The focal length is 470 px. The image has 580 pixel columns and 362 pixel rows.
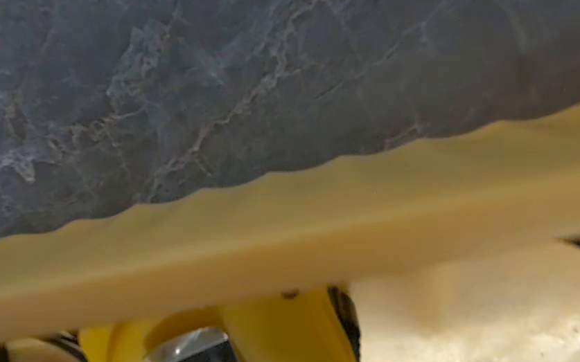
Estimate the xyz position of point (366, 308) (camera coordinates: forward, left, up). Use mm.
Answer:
(118, -18, -30)

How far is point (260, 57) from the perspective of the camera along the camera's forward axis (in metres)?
0.102

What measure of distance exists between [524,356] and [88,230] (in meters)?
0.111

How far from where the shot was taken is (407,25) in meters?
0.100

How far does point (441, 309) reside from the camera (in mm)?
118

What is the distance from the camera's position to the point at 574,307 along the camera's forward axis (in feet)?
0.385

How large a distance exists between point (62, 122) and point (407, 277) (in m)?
0.089

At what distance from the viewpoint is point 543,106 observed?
105 millimetres

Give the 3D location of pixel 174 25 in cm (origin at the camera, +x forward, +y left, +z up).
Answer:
(9.9, 2.6, 3.2)

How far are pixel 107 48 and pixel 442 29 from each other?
2.84 inches

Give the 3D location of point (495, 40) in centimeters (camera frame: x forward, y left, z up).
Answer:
(10.1, -4.2, 2.7)

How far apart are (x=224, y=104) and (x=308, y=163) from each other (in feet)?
0.075

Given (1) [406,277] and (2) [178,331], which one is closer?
(2) [178,331]

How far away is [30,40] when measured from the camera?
100mm

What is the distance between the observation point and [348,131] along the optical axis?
0.347ft

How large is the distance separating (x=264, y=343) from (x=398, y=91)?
5.7 centimetres

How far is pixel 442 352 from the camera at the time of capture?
121 millimetres

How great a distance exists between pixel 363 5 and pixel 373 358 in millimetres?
80

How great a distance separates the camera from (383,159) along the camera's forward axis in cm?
10.6
